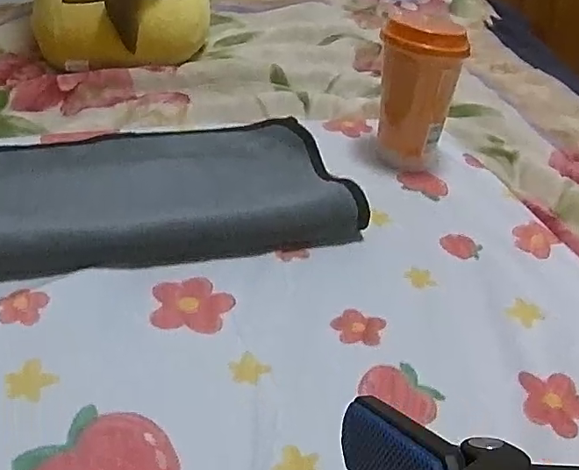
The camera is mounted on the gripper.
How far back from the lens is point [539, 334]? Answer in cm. 43.1
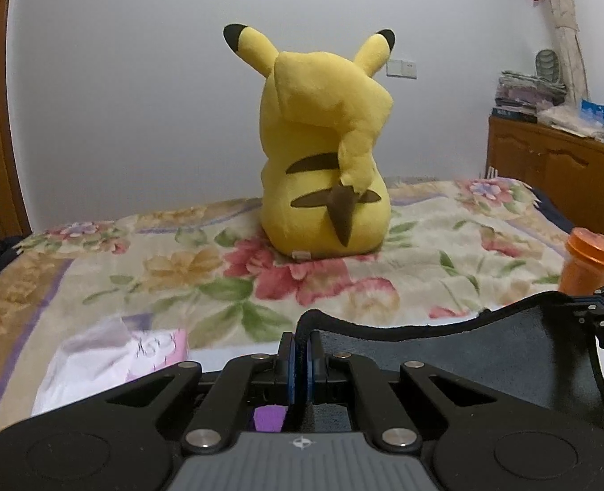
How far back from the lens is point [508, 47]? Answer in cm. 141.9
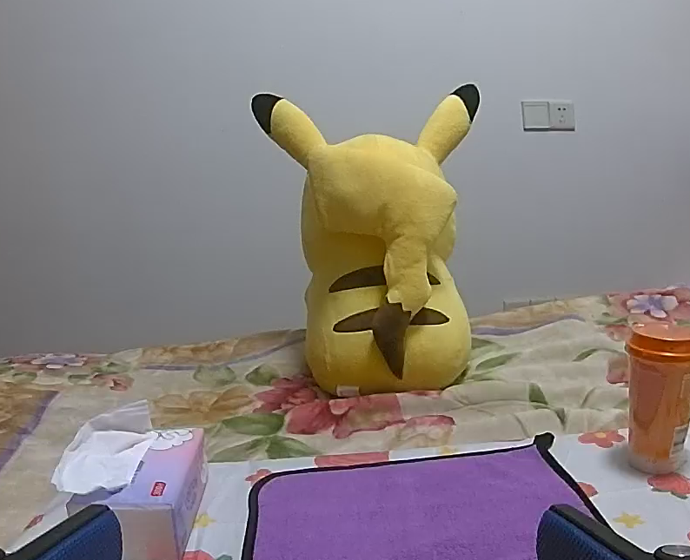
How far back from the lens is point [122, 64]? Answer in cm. 175.1
